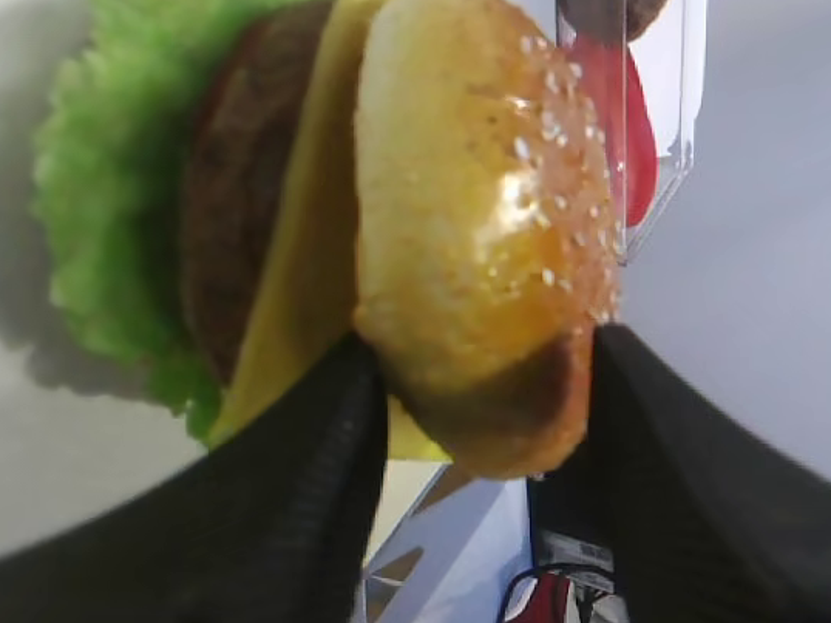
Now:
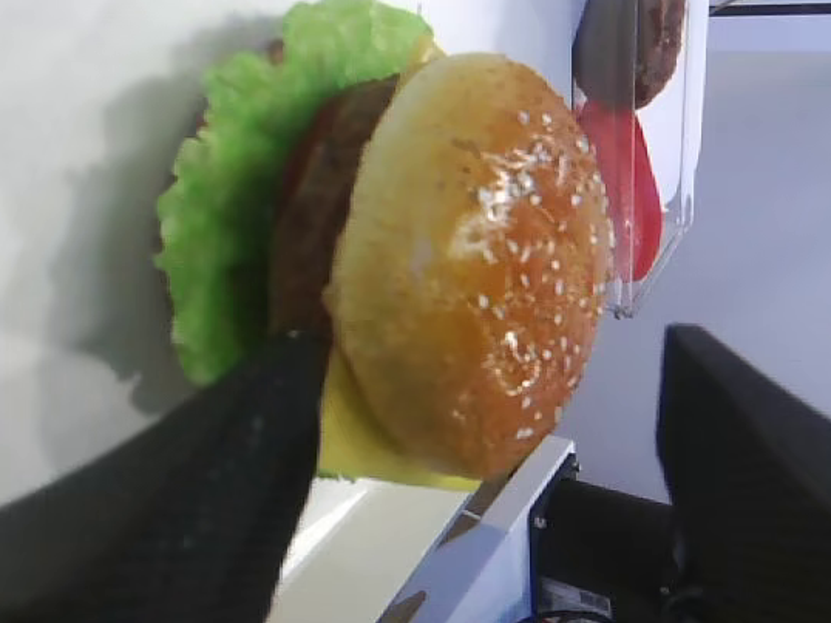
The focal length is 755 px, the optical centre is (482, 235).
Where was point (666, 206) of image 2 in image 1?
[666, 149]
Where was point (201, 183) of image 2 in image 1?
[89, 115]
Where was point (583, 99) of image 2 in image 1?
[569, 32]
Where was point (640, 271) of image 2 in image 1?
[635, 216]
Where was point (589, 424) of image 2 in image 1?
hidden
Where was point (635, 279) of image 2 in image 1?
[629, 225]
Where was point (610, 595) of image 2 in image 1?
[611, 547]
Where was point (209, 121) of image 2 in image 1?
[95, 40]
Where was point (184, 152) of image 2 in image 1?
[64, 77]
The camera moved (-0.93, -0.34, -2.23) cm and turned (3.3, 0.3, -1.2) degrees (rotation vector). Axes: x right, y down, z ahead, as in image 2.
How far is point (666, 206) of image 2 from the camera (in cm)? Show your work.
Same point in image 1: (666, 149)
Lens distortion: small
Without the rotation = (666, 149) rotated by (-3.3, -0.3, 1.2) degrees = (662, 197)
Shift in y = 197 - 206 = -9 px, too small to triangulate
Depth ~ 43.6 cm
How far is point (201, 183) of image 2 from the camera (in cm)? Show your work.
Same point in image 1: (89, 115)
Lens distortion: small
Without the rotation = (89, 115) rotated by (-3.3, -0.3, 1.2) degrees = (89, 151)
Shift in x = 89 - 201 = -112 px
Pixels from centre = 89 - 482 = -393 px
Depth = (focal length * move right - pixels from centre * move ahead) / shift = (755 * (-0.93) - (-393) * (-2.23)) / (-112) = (-702.15 - 876.39) / (-112) = -1578.54 / (-112) = 14.1 cm
